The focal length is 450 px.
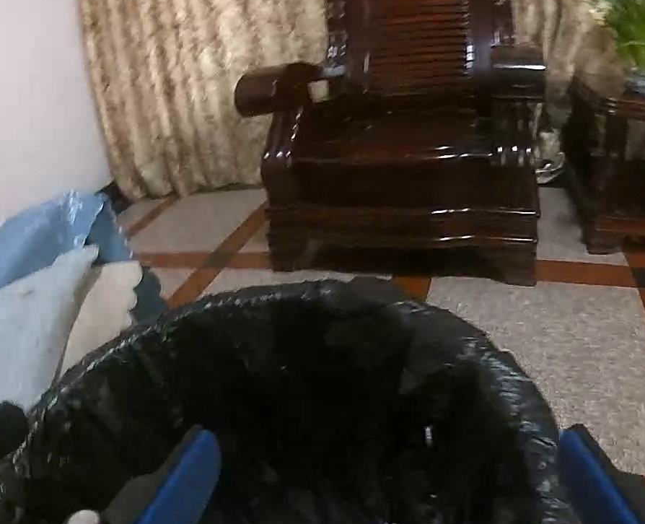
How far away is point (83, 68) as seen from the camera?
216.0 cm

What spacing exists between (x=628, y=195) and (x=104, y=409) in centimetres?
150.1

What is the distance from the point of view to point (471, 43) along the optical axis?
4.544 feet

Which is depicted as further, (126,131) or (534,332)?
(126,131)

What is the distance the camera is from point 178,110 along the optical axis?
2163 mm

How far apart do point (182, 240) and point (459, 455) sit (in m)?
1.758

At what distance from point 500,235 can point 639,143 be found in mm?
1014

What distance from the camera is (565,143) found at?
5.002ft

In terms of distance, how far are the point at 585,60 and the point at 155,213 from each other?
2112mm

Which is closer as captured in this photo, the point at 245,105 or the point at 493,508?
the point at 493,508

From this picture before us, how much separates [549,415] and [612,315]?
0.958 meters

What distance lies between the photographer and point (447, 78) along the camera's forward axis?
145.3 cm

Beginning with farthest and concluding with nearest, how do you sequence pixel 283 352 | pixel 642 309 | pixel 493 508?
pixel 642 309 > pixel 283 352 > pixel 493 508

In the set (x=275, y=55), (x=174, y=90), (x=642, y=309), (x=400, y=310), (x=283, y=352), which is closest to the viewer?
(x=400, y=310)

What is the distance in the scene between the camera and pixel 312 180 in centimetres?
122.5

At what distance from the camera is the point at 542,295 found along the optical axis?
104.7 cm

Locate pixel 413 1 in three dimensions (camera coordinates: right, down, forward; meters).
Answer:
(0.299, -0.988, 1.425)

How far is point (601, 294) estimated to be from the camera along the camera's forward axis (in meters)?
0.997

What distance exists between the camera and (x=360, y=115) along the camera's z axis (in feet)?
5.271

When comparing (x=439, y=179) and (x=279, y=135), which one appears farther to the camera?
(x=279, y=135)

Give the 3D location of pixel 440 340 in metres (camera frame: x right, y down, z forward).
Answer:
(0.066, 0.044, 0.240)

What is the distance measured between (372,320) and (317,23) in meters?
1.804

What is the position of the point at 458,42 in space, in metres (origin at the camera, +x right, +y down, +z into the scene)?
(0.455, -0.803, 1.401)
